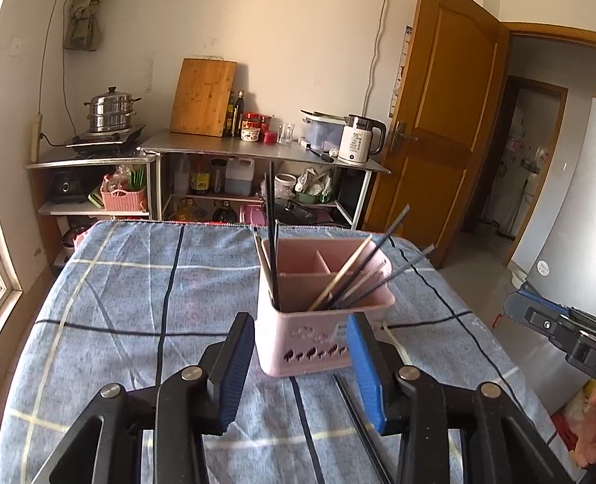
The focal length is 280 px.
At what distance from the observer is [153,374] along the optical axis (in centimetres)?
27.3

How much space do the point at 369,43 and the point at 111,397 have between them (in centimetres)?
189.1

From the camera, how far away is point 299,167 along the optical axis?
1691 millimetres

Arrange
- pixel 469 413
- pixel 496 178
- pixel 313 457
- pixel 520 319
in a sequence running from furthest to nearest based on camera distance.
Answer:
pixel 496 178
pixel 313 457
pixel 520 319
pixel 469 413

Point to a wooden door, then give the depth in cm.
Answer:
(444, 110), 132.6 cm

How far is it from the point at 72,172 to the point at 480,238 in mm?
3844

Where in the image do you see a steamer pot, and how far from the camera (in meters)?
[112,110], 1.005 meters

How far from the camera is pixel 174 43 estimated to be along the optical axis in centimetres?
116.7

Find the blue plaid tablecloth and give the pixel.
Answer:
(123, 293)

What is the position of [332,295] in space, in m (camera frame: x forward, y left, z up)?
(0.316, -0.039, -0.061)

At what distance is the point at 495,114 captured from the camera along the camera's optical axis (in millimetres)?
1391

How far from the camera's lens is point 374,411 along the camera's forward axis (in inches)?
2.91

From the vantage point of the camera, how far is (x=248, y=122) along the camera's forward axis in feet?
4.741

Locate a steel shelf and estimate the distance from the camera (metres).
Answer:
(261, 151), 1.258 metres

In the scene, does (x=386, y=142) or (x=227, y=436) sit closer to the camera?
(x=227, y=436)

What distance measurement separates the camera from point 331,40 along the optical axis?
4.385 ft

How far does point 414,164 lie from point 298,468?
1.580 metres

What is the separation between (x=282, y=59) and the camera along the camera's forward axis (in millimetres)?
1356

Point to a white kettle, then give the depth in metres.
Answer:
(359,146), 1.256 metres

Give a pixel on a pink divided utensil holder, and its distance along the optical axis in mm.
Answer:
(320, 338), 301 mm

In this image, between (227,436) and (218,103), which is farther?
(218,103)

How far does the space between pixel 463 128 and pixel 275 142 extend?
3.763 feet

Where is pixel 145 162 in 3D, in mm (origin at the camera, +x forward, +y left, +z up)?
(1039, 647, 341)
